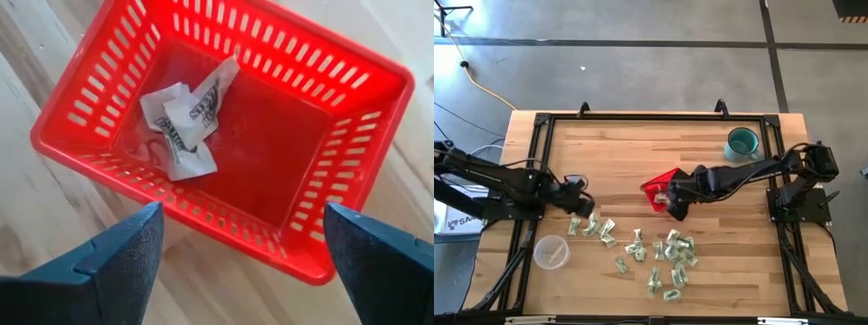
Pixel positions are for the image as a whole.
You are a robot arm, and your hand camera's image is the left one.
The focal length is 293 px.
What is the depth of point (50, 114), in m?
0.136
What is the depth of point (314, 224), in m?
0.157
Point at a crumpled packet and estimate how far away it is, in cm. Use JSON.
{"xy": [184, 122], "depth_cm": 17.9}
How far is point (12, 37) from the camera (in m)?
0.195
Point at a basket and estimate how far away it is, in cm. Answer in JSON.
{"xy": [360, 117], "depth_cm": 16.4}
